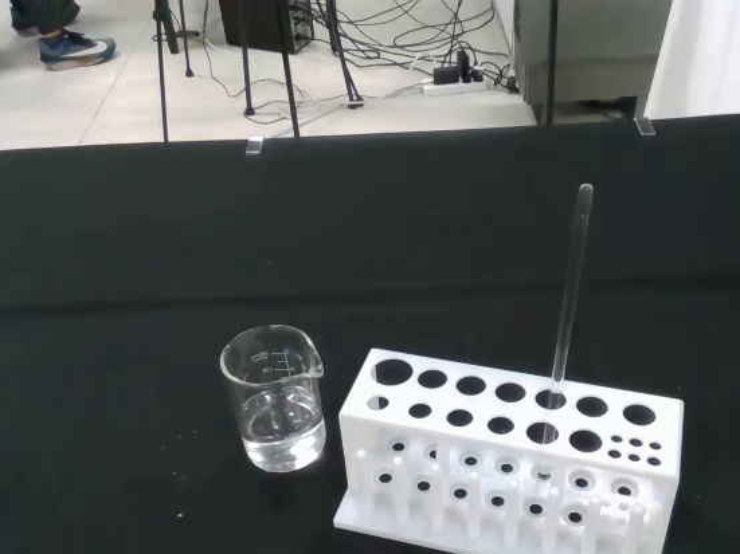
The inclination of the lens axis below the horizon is 37 deg.
